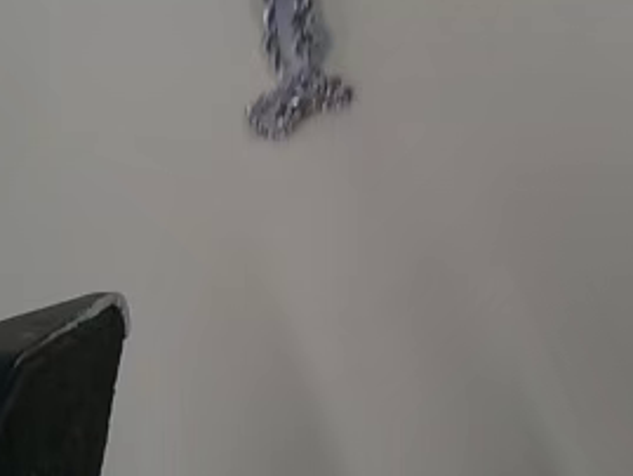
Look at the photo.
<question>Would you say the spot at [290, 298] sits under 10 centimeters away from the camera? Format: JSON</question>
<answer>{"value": false}</answer>
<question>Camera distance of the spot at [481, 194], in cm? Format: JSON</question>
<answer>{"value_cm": 16.9}</answer>
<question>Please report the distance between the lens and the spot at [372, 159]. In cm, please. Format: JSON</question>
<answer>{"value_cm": 17.7}</answer>
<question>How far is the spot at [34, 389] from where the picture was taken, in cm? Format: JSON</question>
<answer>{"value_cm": 7.5}</answer>
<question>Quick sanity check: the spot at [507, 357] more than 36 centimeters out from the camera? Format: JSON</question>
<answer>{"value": false}</answer>
